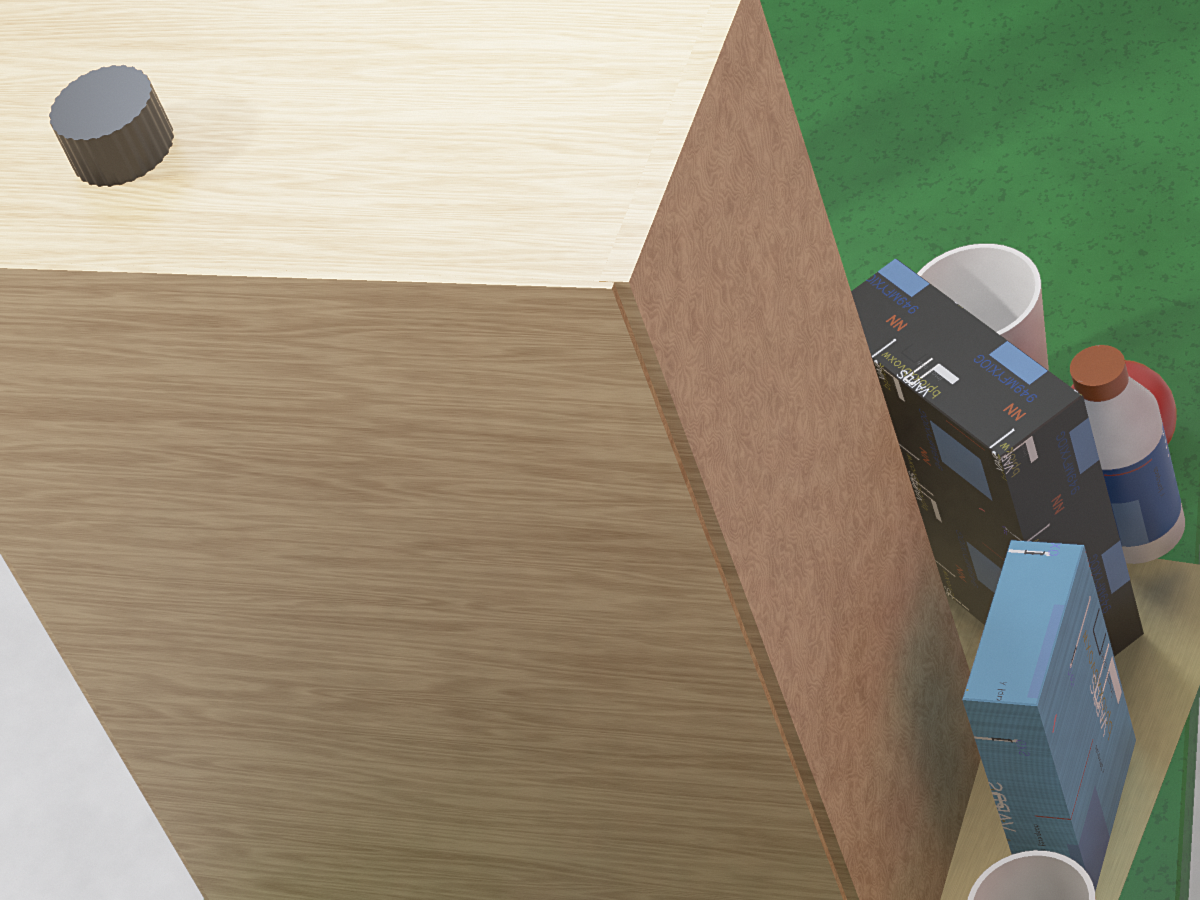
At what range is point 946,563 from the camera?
2.062 meters

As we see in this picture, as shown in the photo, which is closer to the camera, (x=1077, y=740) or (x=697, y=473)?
(x=697, y=473)

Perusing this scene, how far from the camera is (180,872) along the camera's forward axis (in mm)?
2957

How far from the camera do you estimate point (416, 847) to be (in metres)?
1.914

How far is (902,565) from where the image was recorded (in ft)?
6.133

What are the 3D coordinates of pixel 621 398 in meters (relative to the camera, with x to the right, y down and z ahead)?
(0.009, -0.022, 1.575)

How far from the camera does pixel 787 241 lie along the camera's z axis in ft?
5.550

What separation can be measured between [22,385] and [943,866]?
0.575 m

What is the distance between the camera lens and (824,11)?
97.13 inches

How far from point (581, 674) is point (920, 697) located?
0.784 ft

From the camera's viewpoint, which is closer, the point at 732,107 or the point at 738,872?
the point at 732,107

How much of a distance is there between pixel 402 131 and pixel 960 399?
0.420 metres

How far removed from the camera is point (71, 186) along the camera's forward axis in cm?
166.1

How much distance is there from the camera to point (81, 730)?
309.1 centimetres

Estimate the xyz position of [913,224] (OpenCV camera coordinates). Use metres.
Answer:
(0.196, -0.141, 2.307)

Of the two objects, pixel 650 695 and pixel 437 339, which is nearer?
pixel 437 339

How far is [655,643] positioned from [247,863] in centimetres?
37.2

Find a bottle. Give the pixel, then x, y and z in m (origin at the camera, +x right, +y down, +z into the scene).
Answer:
(1130, 454), at (0.289, 0.002, 2.010)
